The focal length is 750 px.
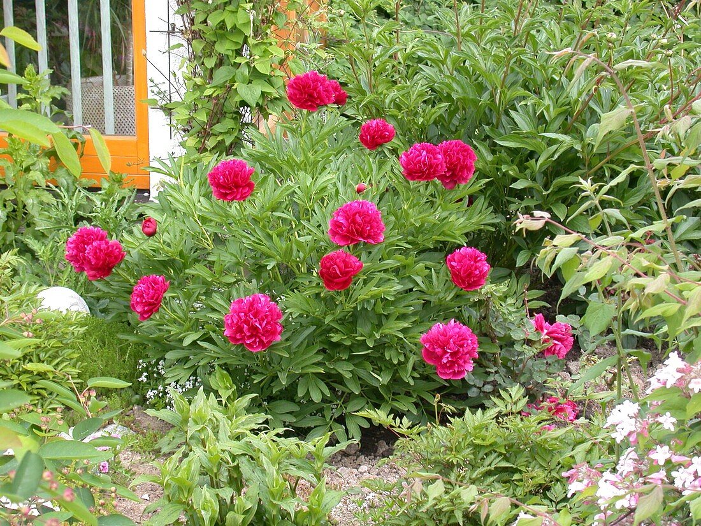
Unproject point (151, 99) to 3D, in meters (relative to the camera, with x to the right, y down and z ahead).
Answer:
(-1.20, -0.98, 4.50)

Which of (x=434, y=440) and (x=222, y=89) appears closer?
(x=434, y=440)

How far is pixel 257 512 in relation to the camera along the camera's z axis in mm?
2051

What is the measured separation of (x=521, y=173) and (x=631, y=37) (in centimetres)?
107

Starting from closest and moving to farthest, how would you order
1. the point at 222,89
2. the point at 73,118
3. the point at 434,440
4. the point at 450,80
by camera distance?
the point at 434,440 → the point at 450,80 → the point at 222,89 → the point at 73,118

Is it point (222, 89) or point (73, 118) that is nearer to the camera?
point (222, 89)

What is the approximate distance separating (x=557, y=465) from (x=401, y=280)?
0.98 m

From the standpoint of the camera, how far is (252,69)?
4.30m

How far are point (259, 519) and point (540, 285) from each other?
2.40m

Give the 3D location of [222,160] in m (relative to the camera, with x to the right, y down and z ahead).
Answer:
(-0.56, -0.45, 3.29)

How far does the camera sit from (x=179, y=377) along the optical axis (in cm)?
278

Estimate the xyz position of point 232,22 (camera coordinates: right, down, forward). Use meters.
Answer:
(-0.65, -1.33, 4.13)

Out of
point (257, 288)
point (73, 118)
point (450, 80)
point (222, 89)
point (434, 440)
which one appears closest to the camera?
point (434, 440)

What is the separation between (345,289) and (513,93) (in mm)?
1410

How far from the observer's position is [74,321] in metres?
2.99

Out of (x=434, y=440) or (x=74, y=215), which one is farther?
(x=74, y=215)

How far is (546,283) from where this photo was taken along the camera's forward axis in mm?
4109

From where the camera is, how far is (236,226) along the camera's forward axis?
287cm

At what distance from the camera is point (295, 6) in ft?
14.9

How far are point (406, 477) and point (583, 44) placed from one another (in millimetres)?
2112

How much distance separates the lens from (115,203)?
13.4ft

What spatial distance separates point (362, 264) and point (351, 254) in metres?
0.07

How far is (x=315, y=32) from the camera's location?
5223mm
